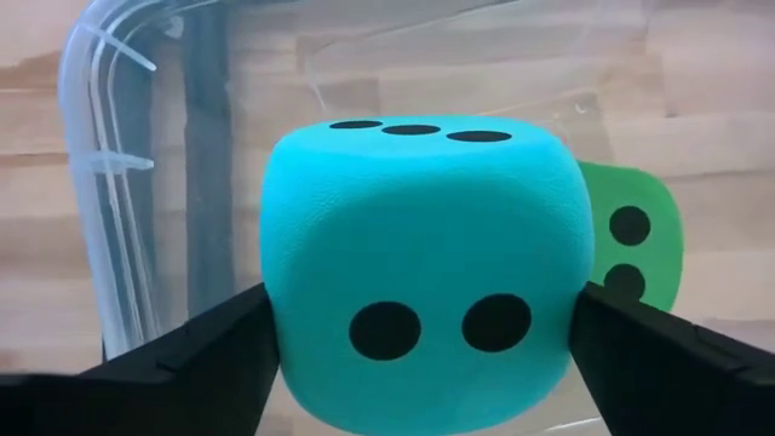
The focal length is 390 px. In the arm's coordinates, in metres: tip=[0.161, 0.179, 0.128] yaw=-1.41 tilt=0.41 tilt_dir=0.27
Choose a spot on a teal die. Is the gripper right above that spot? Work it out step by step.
Teal die: at (418, 273)
Going straight down, the gripper lands at: (427, 289)
Error right in the image ≈ -0.003 m
Error up in the image ≈ 0.007 m
Image right, in the arm's axes = (cos(yaw), sin(yaw)) = (cos(-1.41), sin(-1.41)) = (0.160, -0.987)
Image up, in the arm's axes = (-sin(yaw), cos(yaw)) = (0.987, 0.160)
Move = error right × image right + error up × image up = -0.003 × (0.160, -0.987) + 0.007 × (0.987, 0.160) = (0.006, 0.004) m
Goal = tip + move = (0.161, 0.179) + (0.006, 0.004) = (0.167, 0.183) m
Length of the move = √(0.006² + 0.004²) = 0.007 m
Lined up (within 0.02 m)? 0.007 < 0.02, so yes
